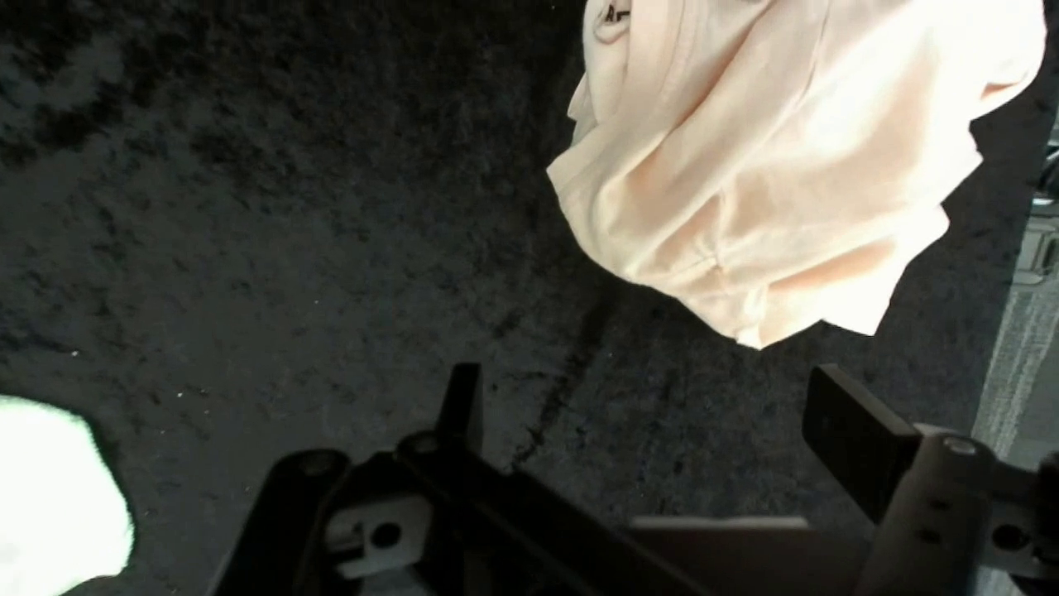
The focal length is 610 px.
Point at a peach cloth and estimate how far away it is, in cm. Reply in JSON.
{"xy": [770, 156], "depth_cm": 20.6}
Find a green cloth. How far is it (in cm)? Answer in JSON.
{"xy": [64, 510], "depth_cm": 32.6}
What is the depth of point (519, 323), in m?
0.302
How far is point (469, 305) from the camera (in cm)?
30.0
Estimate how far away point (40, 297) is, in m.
0.295
